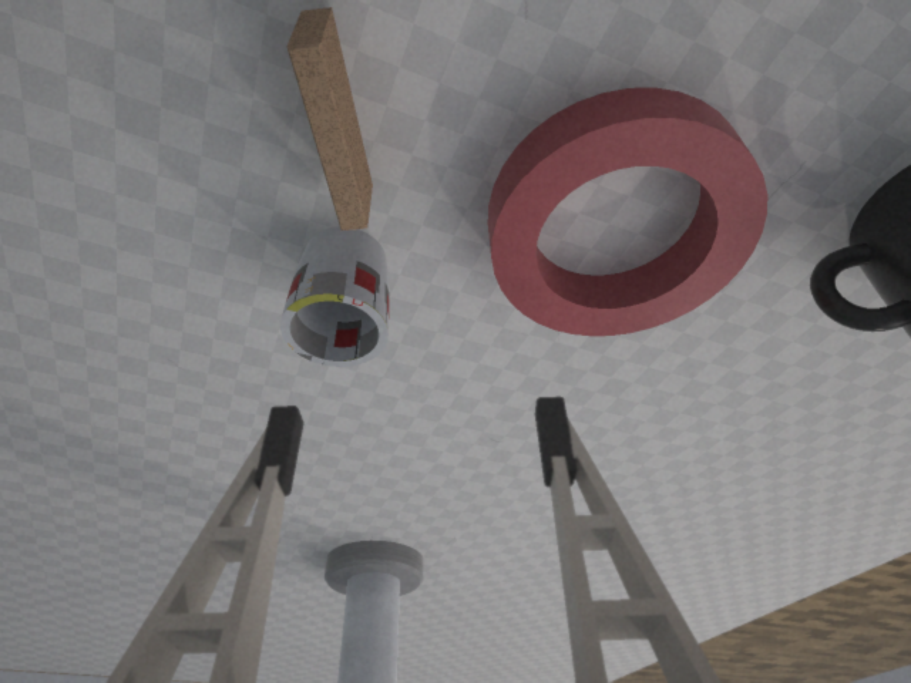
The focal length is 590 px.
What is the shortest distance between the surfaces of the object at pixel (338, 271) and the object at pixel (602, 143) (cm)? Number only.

5

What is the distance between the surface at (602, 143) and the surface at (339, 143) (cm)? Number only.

10

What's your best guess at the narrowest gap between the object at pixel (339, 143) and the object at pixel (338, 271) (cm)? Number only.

2

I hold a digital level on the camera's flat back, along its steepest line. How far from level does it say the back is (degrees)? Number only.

48

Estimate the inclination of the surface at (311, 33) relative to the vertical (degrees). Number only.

0

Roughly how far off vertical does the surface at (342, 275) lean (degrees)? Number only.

2

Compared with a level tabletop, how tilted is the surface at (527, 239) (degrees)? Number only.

0

